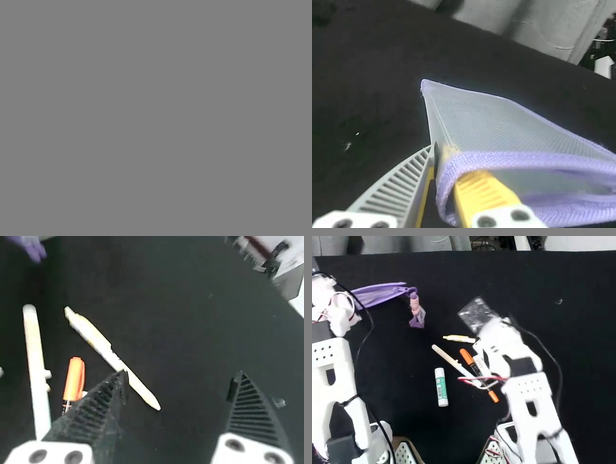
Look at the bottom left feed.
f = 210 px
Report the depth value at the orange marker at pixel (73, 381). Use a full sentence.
Seen from the camera, the orange marker at pixel (73, 381) lies at a depth of 211 millimetres.
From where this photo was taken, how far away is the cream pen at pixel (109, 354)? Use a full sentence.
The cream pen at pixel (109, 354) has a depth from the camera of 234 millimetres.
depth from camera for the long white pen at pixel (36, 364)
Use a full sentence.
Along the camera's viewing axis, the long white pen at pixel (36, 364) is 204 millimetres out.
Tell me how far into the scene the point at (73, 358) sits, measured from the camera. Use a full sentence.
The range from the camera to the point at (73, 358) is 220 millimetres.
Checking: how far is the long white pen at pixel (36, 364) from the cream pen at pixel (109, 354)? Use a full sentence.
The long white pen at pixel (36, 364) and the cream pen at pixel (109, 354) sit about 71 millimetres from each other.
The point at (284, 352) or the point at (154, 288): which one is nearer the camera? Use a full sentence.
Between the point at (154, 288) and the point at (284, 352), the nearer to the camera turns out to be the point at (154, 288).
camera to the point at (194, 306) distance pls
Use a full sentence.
The point at (194, 306) lies at roughly 292 millimetres from the camera.
